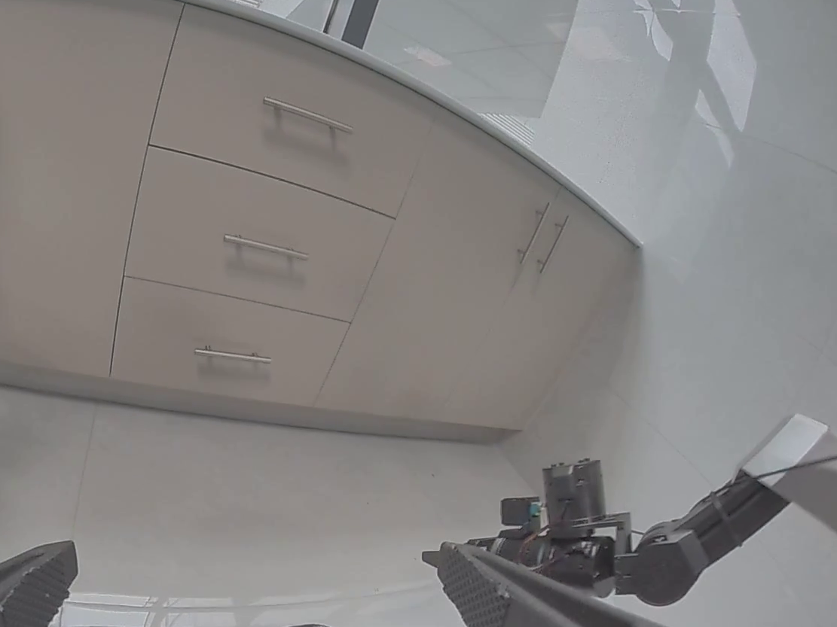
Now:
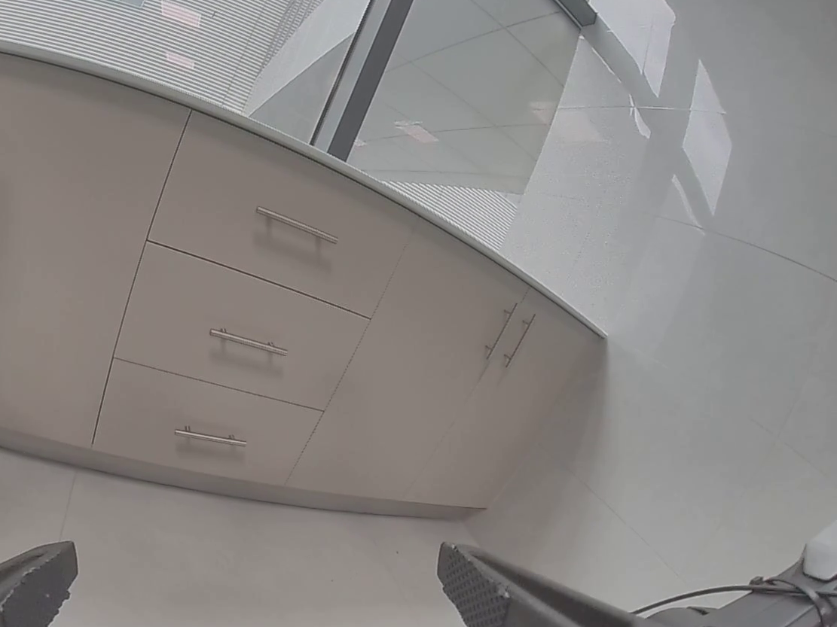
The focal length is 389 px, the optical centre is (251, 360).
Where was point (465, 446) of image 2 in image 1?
[500, 361]
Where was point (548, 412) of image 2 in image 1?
[583, 325]
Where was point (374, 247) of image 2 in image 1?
[394, 139]
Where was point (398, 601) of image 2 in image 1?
[437, 524]
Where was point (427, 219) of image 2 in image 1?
[448, 109]
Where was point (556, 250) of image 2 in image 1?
[583, 158]
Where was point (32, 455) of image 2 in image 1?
[50, 393]
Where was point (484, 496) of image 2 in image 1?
[519, 416]
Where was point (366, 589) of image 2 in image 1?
[404, 512]
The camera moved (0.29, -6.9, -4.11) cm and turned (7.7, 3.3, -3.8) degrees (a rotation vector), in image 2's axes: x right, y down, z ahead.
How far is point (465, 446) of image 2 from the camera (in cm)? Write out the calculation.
In image 1: (500, 361)
Lens distortion: too large to triangulate
Depth by eye: about 98.3 cm
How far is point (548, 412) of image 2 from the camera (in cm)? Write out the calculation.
In image 1: (583, 325)
Lens distortion: too large to triangulate
Depth by eye: about 100.8 cm
